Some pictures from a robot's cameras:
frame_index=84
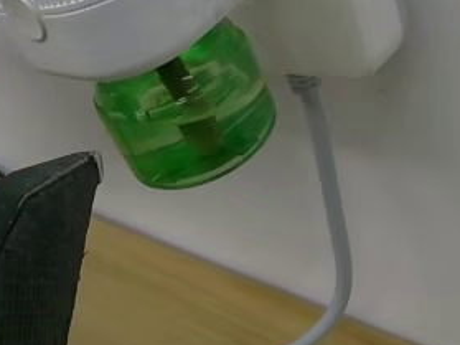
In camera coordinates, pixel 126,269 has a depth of 41.5 cm.
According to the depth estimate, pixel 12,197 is 8.0 cm from the camera.
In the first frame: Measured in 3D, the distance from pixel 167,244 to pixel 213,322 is 6.7 cm.
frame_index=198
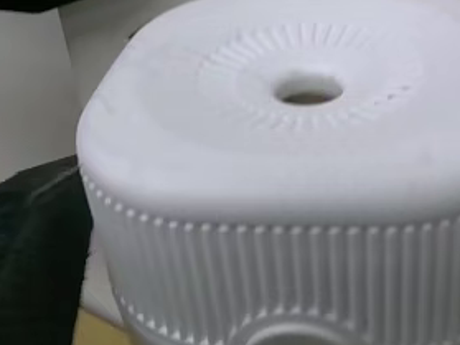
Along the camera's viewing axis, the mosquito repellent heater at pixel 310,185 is 6.6 cm out.
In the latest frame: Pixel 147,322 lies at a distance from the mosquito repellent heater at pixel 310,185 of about 2.8 cm.
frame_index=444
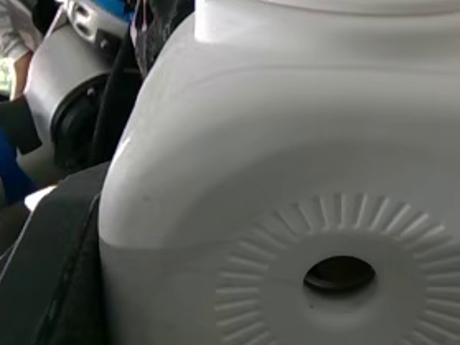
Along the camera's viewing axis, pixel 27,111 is 34.9 cm out.
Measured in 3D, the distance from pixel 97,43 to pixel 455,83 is 29.1 cm.
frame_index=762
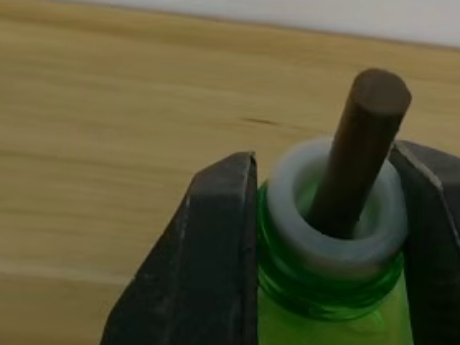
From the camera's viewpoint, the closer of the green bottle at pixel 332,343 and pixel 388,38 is the green bottle at pixel 332,343.
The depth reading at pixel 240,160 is 8.9 cm.
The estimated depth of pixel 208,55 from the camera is 24.8 cm.
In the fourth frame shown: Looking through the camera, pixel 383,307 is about 9.3 cm away.
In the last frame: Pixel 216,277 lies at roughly 6.9 cm from the camera.
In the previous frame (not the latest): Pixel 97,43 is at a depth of 33.5 cm.
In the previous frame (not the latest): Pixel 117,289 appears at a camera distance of 7.7 cm.
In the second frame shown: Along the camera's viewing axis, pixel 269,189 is 6.7 cm out.
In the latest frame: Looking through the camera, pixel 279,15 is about 28.0 cm away.
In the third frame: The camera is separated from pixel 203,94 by 6.6 cm.
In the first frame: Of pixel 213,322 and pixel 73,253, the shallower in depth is pixel 73,253.
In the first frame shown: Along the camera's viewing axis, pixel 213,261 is 40.8 cm out.
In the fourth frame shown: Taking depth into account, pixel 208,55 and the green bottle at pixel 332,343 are 16.8 cm apart.
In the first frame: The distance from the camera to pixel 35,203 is 8.1 cm.
